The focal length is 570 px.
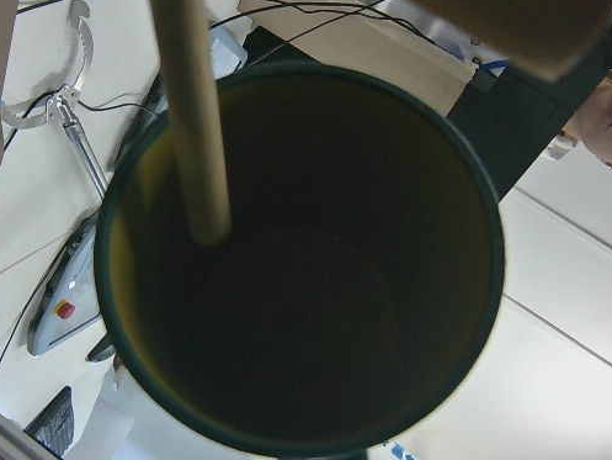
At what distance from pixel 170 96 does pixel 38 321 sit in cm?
99.1

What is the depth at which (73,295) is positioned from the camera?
3.244ft

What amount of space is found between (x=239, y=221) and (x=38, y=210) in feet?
2.31

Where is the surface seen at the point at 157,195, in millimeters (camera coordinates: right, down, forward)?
(-34, -8, 131)

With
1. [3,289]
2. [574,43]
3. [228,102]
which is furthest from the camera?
[3,289]

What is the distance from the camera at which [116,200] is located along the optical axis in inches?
4.44

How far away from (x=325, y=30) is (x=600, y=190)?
1.62 meters

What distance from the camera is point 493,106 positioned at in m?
0.88

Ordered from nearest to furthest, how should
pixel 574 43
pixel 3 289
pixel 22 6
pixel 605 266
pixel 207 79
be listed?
pixel 574 43 → pixel 207 79 → pixel 22 6 → pixel 3 289 → pixel 605 266

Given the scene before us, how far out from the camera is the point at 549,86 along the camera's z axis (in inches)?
33.04

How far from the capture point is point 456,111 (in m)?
0.91

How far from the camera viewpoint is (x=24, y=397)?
1.19 meters

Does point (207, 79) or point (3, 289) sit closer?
point (207, 79)

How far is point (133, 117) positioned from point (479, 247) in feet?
2.70

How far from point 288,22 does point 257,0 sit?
0.07 m

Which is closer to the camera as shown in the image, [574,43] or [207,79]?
[574,43]

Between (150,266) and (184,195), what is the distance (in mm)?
21

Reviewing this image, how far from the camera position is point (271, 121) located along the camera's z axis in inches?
5.64

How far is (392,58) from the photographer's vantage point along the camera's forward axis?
916 millimetres

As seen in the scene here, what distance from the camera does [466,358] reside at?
0.12 meters

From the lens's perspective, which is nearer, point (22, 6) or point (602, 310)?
point (22, 6)

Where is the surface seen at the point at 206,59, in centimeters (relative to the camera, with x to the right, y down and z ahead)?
(-1.9, -3.2, 10.7)

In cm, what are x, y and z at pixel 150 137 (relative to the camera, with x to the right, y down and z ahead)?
(-3.2, -1.9, 11.7)
